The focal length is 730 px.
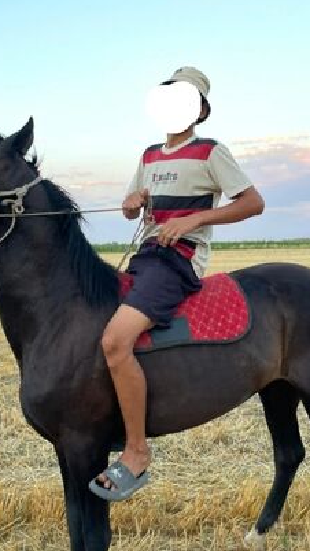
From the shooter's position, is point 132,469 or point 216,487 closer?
point 132,469

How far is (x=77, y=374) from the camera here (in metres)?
3.62

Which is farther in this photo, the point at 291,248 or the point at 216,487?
the point at 291,248

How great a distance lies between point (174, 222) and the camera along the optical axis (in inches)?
142

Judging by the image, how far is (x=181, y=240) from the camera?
149 inches

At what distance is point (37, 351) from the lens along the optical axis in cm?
370

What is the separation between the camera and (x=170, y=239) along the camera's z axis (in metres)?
3.60

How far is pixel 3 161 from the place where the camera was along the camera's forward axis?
3674 mm

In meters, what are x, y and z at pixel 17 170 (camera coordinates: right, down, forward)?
(-0.71, -0.54, 3.71)

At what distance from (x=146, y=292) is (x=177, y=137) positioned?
2.81 ft

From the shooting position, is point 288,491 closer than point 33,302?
No

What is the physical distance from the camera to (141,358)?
3689 mm

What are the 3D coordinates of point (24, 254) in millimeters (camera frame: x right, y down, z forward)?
(-671, -109, 3729)

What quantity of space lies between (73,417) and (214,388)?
2.50 feet

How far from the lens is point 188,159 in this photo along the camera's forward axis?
370cm

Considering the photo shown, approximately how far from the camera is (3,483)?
567 cm

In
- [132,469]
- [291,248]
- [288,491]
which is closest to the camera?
[132,469]

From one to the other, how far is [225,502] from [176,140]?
9.23ft

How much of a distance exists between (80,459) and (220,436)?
151 inches

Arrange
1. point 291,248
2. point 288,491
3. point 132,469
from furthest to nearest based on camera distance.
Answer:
1. point 291,248
2. point 288,491
3. point 132,469

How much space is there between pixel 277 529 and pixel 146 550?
955 mm

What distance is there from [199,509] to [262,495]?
1.76ft

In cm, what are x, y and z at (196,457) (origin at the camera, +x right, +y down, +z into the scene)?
(37, 161, 660)
